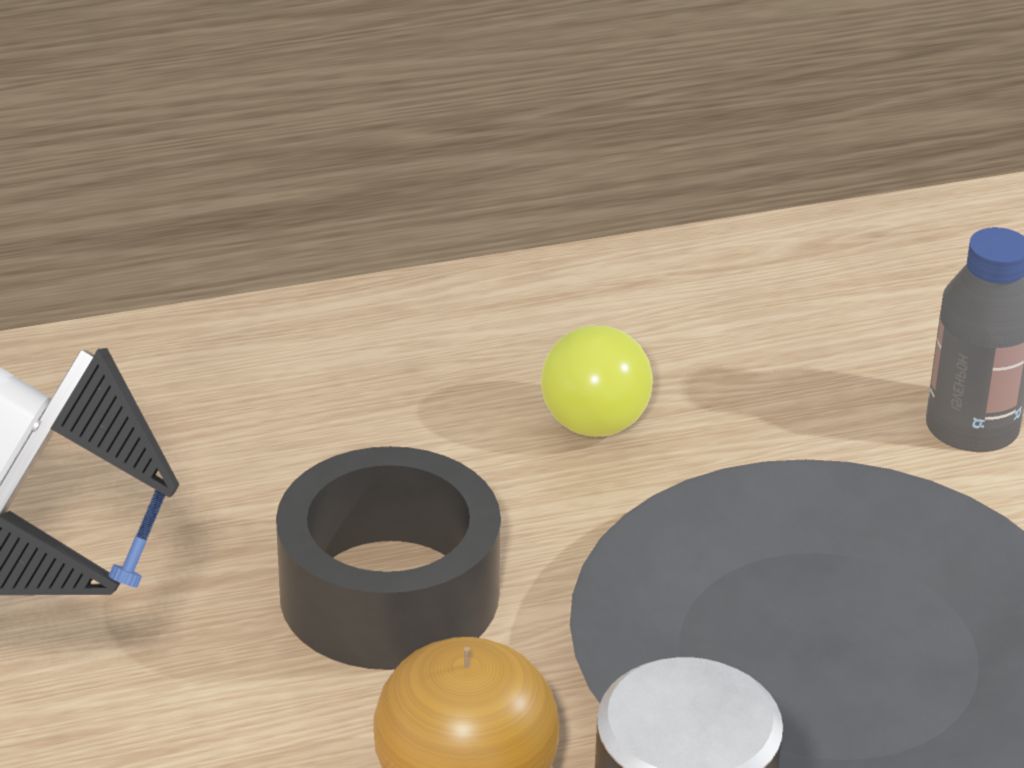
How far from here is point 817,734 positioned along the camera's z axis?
48.52 inches

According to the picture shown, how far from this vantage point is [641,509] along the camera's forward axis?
132.8cm

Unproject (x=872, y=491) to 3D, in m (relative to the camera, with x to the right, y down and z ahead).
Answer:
(0.177, 0.053, 1.348)

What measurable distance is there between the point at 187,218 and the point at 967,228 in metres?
1.286

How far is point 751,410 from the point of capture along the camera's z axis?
1424 mm

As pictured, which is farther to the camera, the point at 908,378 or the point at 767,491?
the point at 908,378

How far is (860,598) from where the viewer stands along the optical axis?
1305mm

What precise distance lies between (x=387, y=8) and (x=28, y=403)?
204.7cm

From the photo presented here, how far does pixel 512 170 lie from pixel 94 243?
430 millimetres

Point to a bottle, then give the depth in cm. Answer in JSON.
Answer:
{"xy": [981, 347], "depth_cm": 136.0}

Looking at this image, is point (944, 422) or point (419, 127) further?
point (419, 127)

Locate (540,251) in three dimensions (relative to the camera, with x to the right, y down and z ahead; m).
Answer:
(0.016, -0.074, 1.534)

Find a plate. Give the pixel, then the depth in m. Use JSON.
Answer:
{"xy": [825, 608], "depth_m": 1.299}

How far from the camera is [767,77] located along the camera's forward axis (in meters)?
2.932

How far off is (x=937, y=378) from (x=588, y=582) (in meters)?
0.229

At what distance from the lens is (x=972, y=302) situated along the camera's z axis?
53.29 inches

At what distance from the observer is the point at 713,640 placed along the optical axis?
50.39 inches

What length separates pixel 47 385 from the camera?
1431 millimetres
